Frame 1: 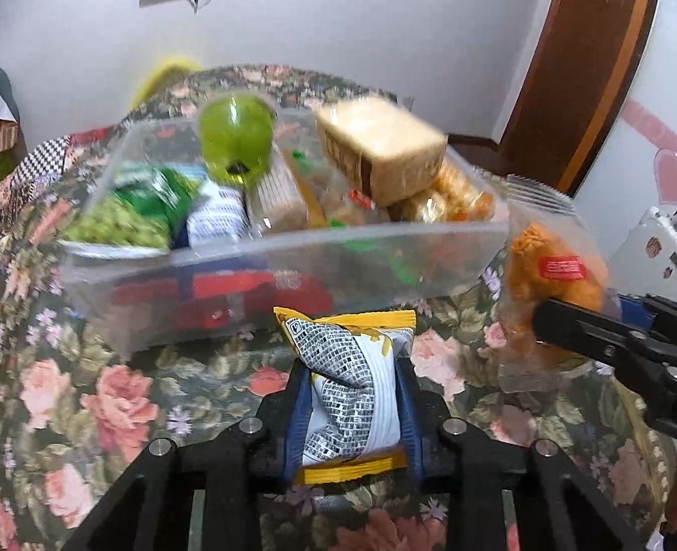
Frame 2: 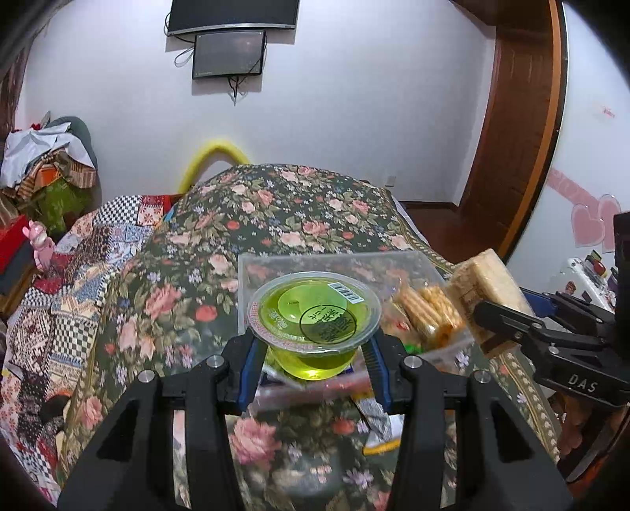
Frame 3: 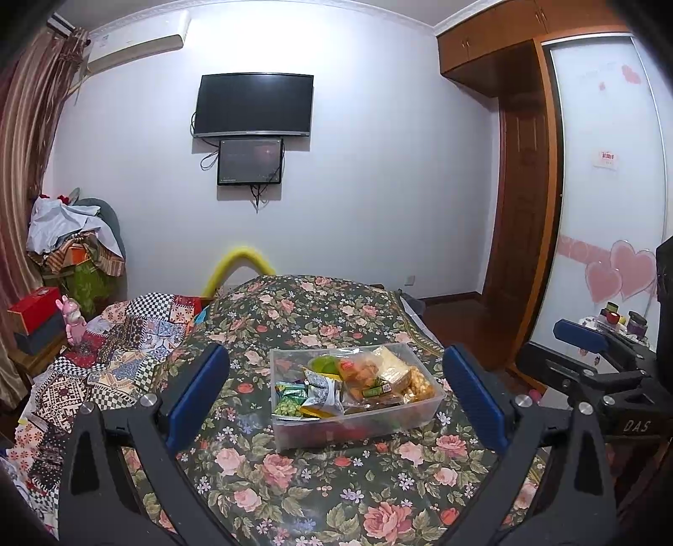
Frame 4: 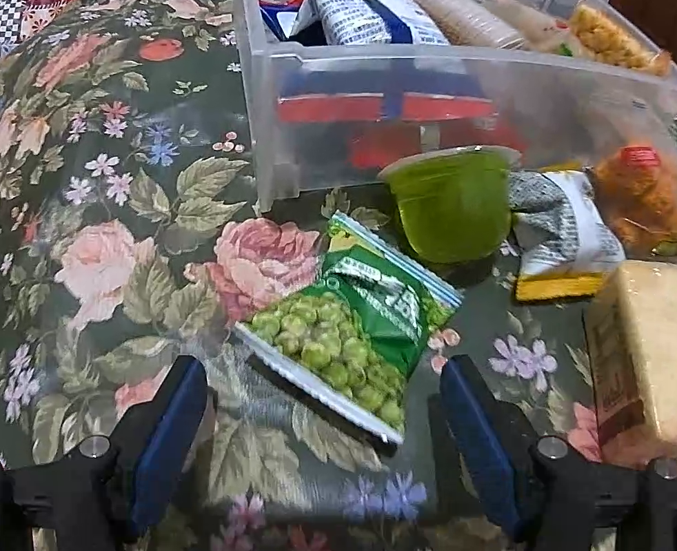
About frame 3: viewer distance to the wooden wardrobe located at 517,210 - 1.751 meters
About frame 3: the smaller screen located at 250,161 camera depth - 1.363 meters
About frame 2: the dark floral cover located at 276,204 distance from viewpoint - 0.593 meters
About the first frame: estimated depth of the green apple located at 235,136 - 0.159 meters
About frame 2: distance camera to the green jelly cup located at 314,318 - 0.100 meters
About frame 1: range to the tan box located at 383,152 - 0.158 meters
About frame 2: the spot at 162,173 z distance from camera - 1.245 meters
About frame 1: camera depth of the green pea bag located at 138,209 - 0.115 meters
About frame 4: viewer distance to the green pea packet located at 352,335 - 0.127 meters
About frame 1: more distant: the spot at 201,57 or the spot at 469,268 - the spot at 201,57
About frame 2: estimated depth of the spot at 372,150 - 1.596 meters
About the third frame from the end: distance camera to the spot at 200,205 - 0.539 meters
